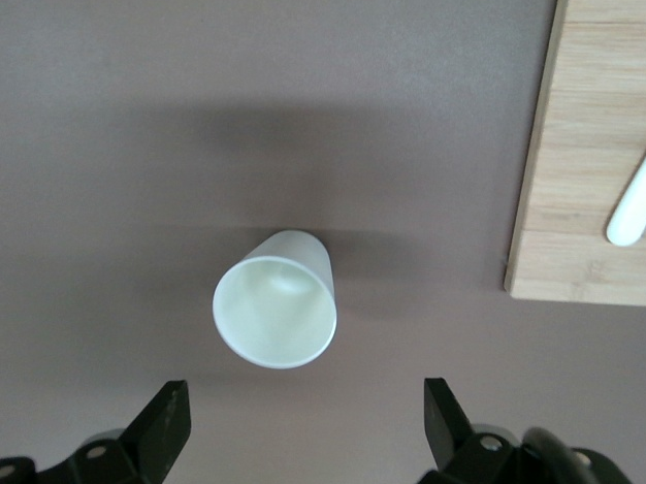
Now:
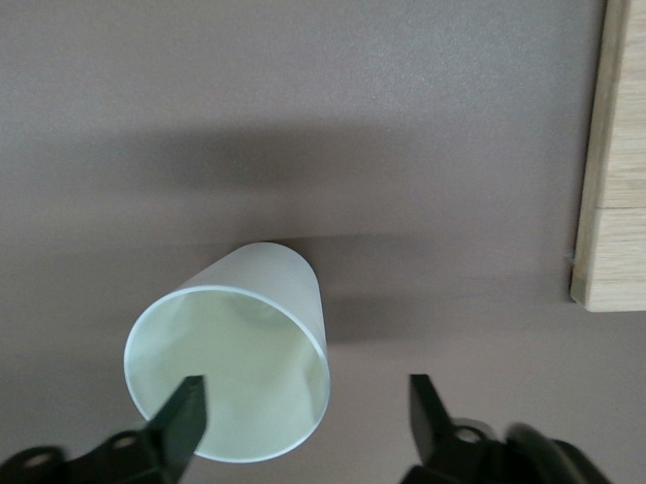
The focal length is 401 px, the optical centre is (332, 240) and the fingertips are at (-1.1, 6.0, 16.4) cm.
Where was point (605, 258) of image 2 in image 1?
[525, 263]
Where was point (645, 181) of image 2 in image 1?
[553, 214]
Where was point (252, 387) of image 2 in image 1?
[286, 328]
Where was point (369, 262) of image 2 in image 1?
[367, 251]
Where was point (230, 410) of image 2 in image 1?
[272, 340]
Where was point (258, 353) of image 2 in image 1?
[288, 307]
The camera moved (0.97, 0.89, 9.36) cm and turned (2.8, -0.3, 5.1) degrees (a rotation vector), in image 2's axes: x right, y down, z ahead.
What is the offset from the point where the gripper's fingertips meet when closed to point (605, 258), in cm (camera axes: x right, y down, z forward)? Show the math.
Same point in image 1: (525, 263)
Lens distortion: small
Without the rotation = (525, 263) rotated by (-2.8, 0.3, -5.1) degrees = (530, 265)
Shift in x = 530 - 605 = -75 px
Pixels from centre = 530 - 332 = 198 px
Depth = (focal length · move right - pixels from centre · move ahead) / shift = (401 · 0.97 - 198 · 9.36) / (-75) = (388.97 - 1853.28) / (-75) = -1464.31 / (-75) = 19.5 cm
Right of the camera = (x - centre x) · depth / focal length = (605 - 332) · 19.5 / 401 = 13.3 cm
Down from the camera = (y - centre y) · depth / focal length = (258 - 240) · 19.5 / 401 = 0.9 cm
From the fingertips = (right, down, depth) - fingertips = (13.3, 0.9, 19.5) - (-1.1, 6.0, 16.4) = (14.4, -5.1, 3.1) cm
If I closed now, would that point be between the fingertips? no
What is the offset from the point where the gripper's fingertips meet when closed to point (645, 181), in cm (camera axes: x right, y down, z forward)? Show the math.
Same point in image 1: (553, 214)
Lens distortion: small
Without the rotation = (553, 214) rotated by (-2.8, 0.3, -5.1) degrees = (553, 214)
Shift in x = 553 - 645 = -92 px
Pixels from centre = 553 - 332 = 221 px
Depth = (focal length · move right - pixels from centre · move ahead) / shift = (401 · 0.97 - 221 · 9.36) / (-92) = (388.97 - 2068.56) / (-92) = -1679.59 / (-92) = 18.3 cm
Right of the camera ≈ 14.5 cm
Down from the camera ≈ -2.7 cm
From the fingertips = (right, down, depth) - fingertips = (14.5, -2.7, 18.3) - (-1.1, 6.0, 16.4) = (15.6, -8.7, 1.9) cm
If I closed now, would that point be between the fingertips? no
